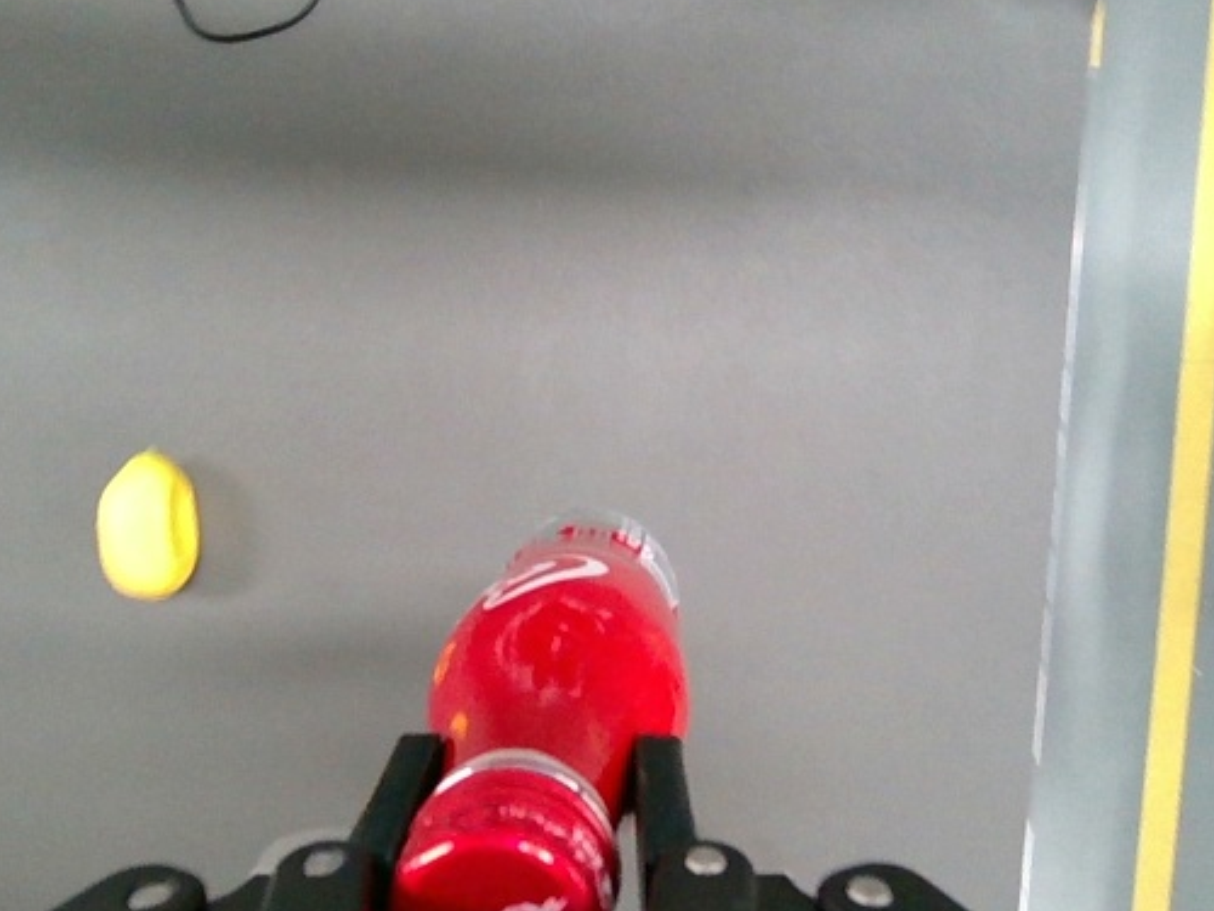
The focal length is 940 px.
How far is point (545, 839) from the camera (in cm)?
11.2
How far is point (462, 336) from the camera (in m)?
0.596
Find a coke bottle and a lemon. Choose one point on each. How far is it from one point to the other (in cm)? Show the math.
Coke bottle: at (549, 710), depth ~ 15.1 cm
Lemon: at (149, 525), depth ~ 55.3 cm
Gap across the image ~ 25.3 cm
Depth gap = 55.3 - 15.1 = 40.2 cm
Distance = sqrt(gap across the image**2 + depth gap**2) = sqrt(25.3**2 + 40.2**2) = 47.5 cm
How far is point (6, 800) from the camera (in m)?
0.610
